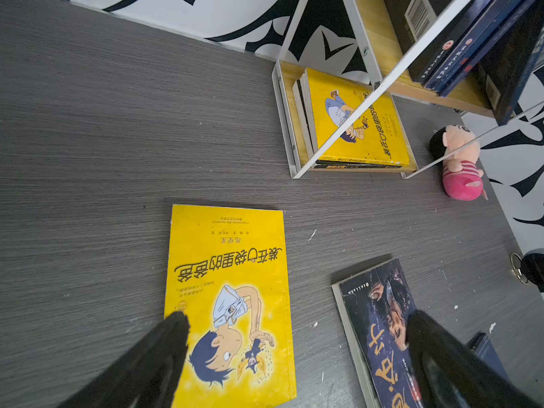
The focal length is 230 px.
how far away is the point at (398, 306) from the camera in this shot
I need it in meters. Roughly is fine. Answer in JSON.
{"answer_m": 0.36}

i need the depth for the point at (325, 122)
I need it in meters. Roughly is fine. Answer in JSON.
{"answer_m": 0.35}

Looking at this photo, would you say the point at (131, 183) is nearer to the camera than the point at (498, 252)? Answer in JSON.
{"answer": true}

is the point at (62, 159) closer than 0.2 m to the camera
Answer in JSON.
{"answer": false}

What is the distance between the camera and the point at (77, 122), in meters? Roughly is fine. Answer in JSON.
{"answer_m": 0.29}

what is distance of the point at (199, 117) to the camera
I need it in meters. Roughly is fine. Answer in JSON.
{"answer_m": 0.35}

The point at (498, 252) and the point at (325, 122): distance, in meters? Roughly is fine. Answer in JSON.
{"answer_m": 0.58}

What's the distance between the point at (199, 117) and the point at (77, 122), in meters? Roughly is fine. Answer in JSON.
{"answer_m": 0.14}

